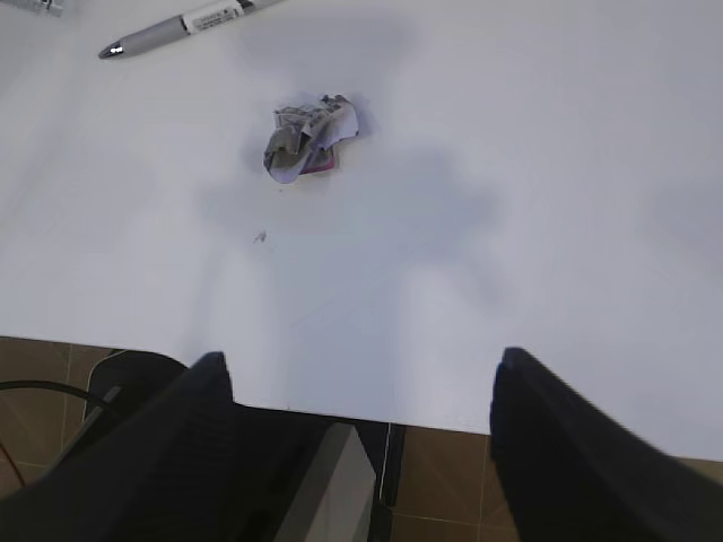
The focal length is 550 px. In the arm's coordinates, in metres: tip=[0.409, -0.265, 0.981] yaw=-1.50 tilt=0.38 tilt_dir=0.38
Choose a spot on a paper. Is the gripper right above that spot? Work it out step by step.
Paper: pixel (299, 149)
Where the gripper would land: (393, 272)
Gap right in the picture ≈ -0.049 m
Gap up in the picture ≈ 0.067 m
Picture right, in the arm's axes = (cos(yaw), sin(yaw)) = (cos(-1.50), sin(-1.50)) = (0.071, -0.997)
Picture up, in the arm's axes = (-sin(yaw), cos(yaw)) = (0.997, 0.071)
Move = gap right * picture right + gap up * picture up = -0.049 * (0.071, -0.997) + 0.067 * (0.997, 0.071) = (0.063, 0.054) m
Goal = tip + move = (0.409, -0.265) + (0.063, 0.054) = (0.472, -0.211) m
Distance to move = sqrt(0.063^2 + 0.054^2) = 0.083 m
Lined up (within 0.02 m)? 0.083 >= 0.02, so no
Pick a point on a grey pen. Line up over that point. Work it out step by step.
Grey pen: pixel (179, 27)
Where the gripper would land: (393, 272)
Gap right in the picture ≈ -0.123 m
Gap up in the picture ≈ 0.140 m
Picture right, in the arm's axes = (cos(yaw), sin(yaw)) = (cos(-1.50), sin(-1.50)) = (0.071, -0.997)
Picture up, in the arm's axes = (-sin(yaw), cos(yaw)) = (0.997, 0.071)
Move = gap right * picture right + gap up * picture up = -0.123 * (0.071, -0.997) + 0.140 * (0.997, 0.071) = (0.131, 0.133) m
Goal = tip + move = (0.409, -0.265) + (0.131, 0.133) = (0.540, -0.132) m
Distance to move = sqrt(0.131^2 + 0.133^2) = 0.187 m
Already lined up (within 0.02 m)? 0.187 >= 0.02, so no
